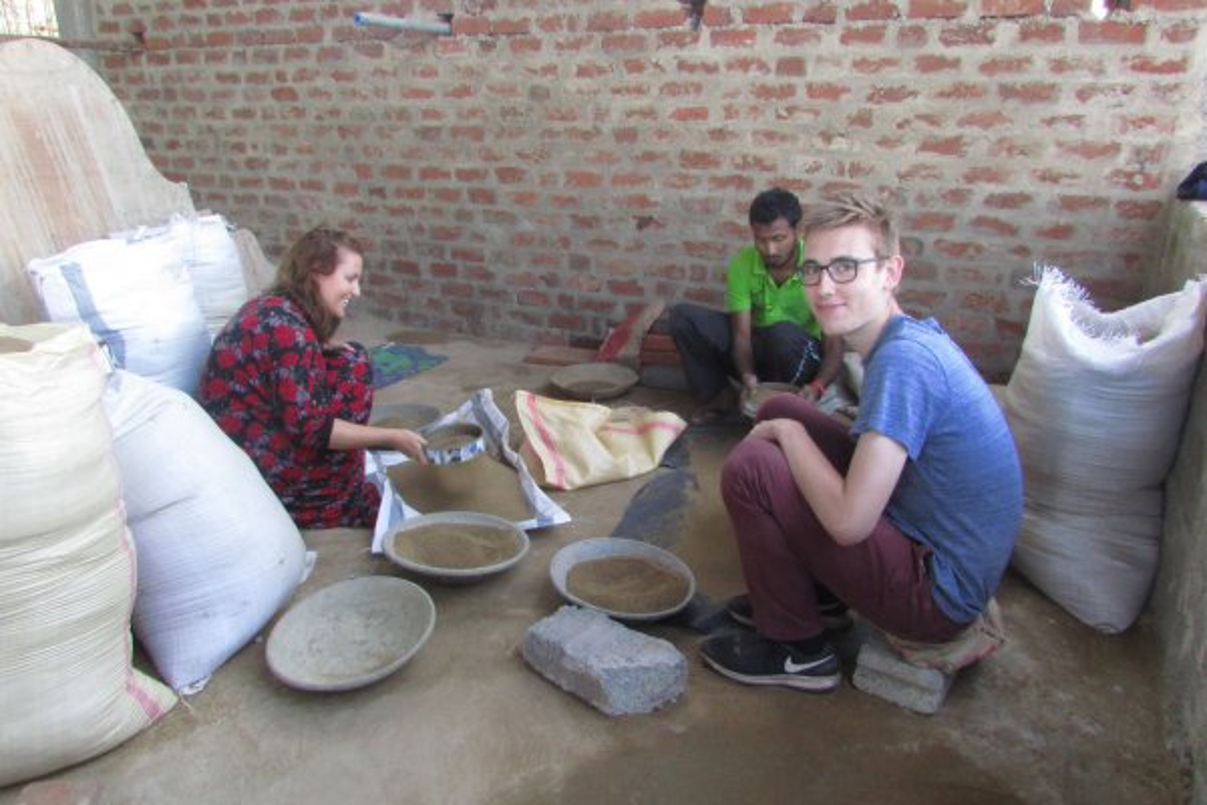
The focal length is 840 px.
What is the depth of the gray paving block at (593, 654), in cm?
189.5
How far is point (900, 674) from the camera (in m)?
1.899
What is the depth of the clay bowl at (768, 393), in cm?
318.9
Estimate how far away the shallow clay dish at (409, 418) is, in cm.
339.6
